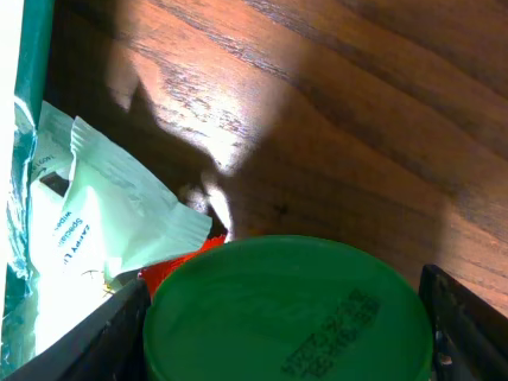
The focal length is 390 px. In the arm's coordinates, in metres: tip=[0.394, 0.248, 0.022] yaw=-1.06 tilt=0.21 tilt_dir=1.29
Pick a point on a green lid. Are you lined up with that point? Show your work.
Green lid: at (284, 309)
Going straight down, the gripper lands at: (275, 307)
Gap right in the image ≈ 0.004 m
Gap up in the image ≈ 0.007 m
Image right, in the arm's axes = (cos(yaw), sin(yaw)) = (cos(-1.06), sin(-1.06)) = (0.489, -0.872)
Image up, in the arm's axes = (-sin(yaw), cos(yaw)) = (0.872, 0.489)
Move = gap right * image right + gap up * image up = 0.004 * (0.489, -0.872) + 0.007 * (0.872, 0.489) = (0.008, 0.000) m
Target = tip + move = (0.394, 0.248) + (0.008, 0.000) = (0.402, 0.248) m
Distance to move = sqrt(0.008^2 + 0.000^2) = 0.008 m
Lined up (within 0.02 m)? 0.008 < 0.02, so yes
